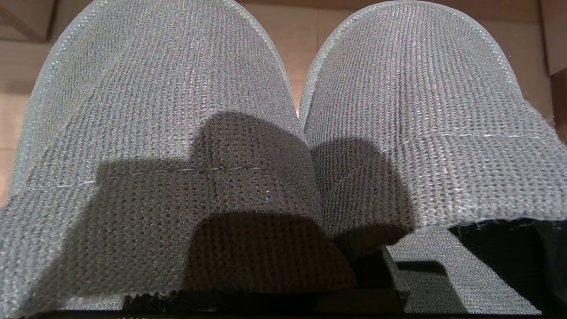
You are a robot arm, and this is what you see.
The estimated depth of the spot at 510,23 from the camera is 69.5cm.
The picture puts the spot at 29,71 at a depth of 63.6cm.
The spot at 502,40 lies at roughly 68.7cm from the camera.
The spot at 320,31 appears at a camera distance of 67.7cm.
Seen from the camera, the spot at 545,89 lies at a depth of 67.0cm.
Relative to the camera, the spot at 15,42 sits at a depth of 64.8cm.
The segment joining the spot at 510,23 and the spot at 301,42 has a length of 51.6cm.
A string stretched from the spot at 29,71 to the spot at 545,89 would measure 118.5cm.
